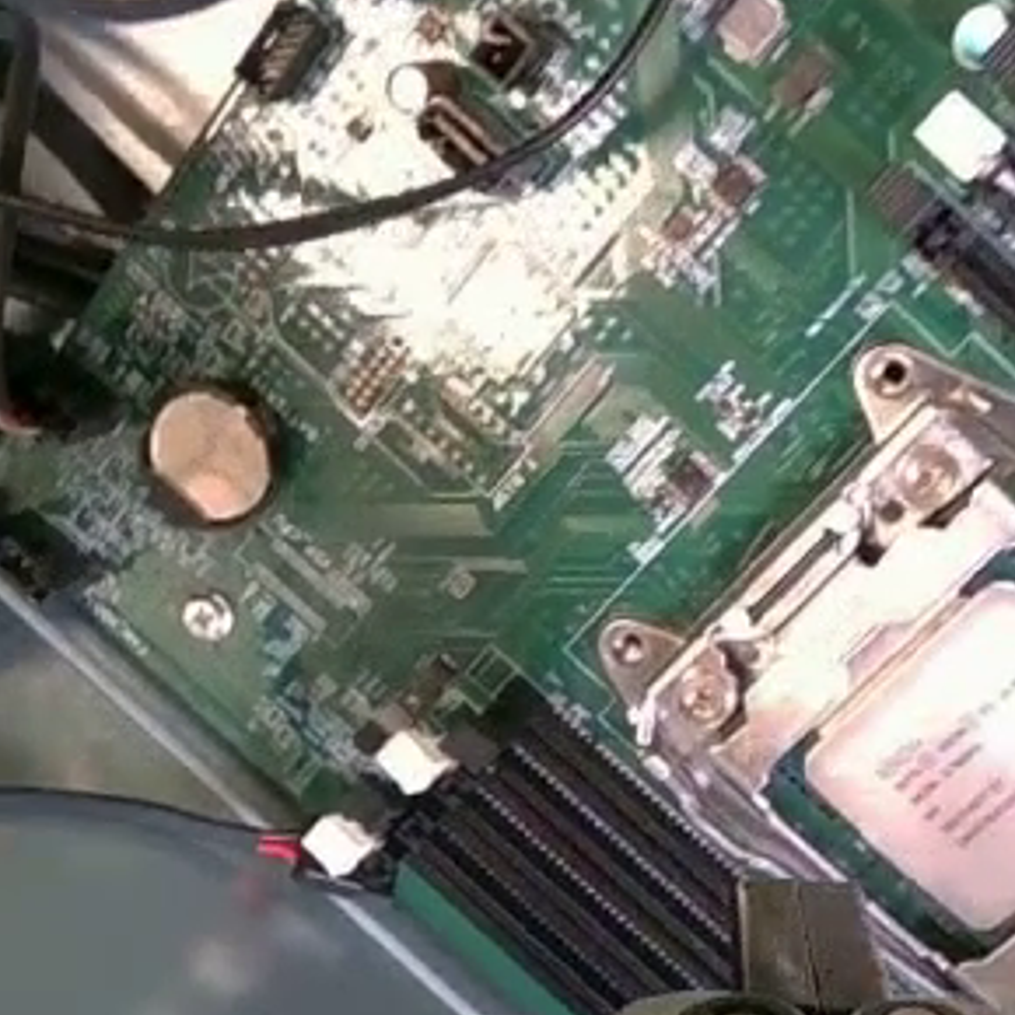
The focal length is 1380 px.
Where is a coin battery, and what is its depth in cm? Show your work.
Location: (211, 449)
Edges: (210, 386), (210, 526)
Span in pixels = 526 - 386 = 140 px
True span: about 2.2 cm
Distance from the camera = focal length * true span / span in pixels = 1380 * 2.2 / 140 = 21.7 cm
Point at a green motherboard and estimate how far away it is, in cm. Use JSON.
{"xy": [628, 264], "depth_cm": 19.1}
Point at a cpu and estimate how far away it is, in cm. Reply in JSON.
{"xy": [992, 757], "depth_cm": 19.2}
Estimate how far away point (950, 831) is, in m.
0.197
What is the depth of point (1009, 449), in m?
0.184
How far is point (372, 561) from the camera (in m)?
0.214
